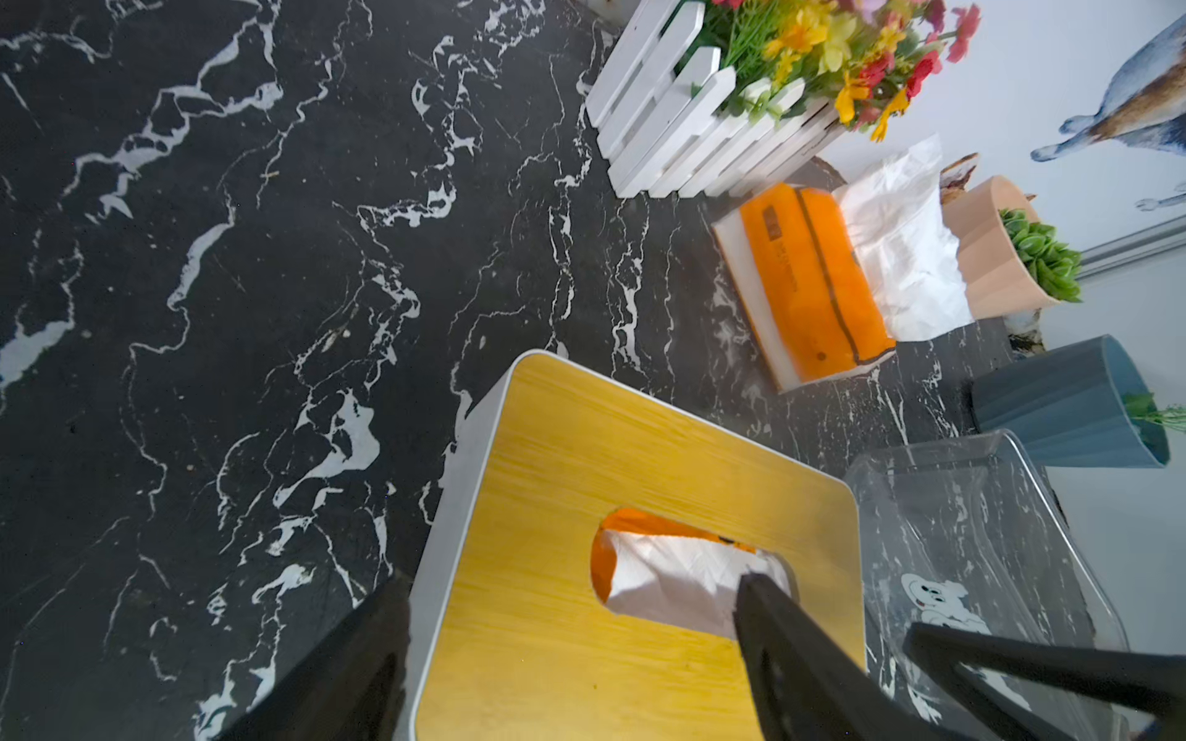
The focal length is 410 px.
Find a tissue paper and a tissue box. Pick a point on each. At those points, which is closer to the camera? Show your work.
Tissue paper: at (904, 242), depth: about 31.3 cm
Tissue box: at (525, 659), depth: about 13.4 cm
Comparison: 13.4 < 31.3
Answer: tissue box
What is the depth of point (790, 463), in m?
0.213
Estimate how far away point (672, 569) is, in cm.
17.5
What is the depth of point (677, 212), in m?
0.374
